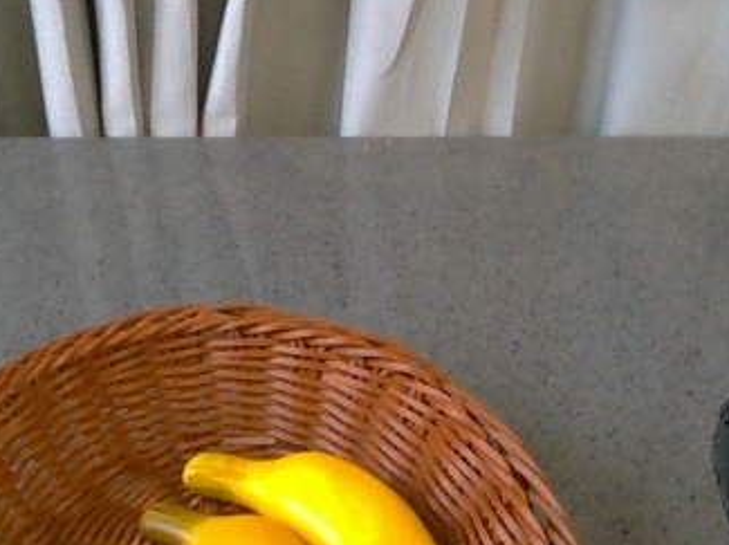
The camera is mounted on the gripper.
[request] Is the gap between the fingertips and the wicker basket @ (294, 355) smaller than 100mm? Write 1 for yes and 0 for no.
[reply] 0
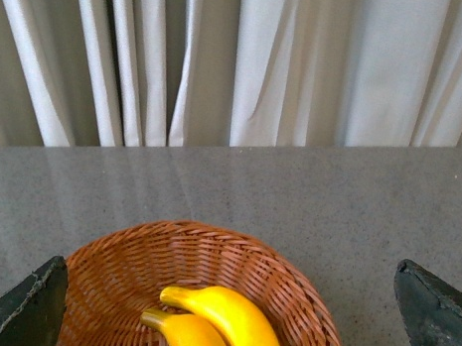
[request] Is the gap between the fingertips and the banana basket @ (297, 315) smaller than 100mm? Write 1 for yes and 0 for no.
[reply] 0
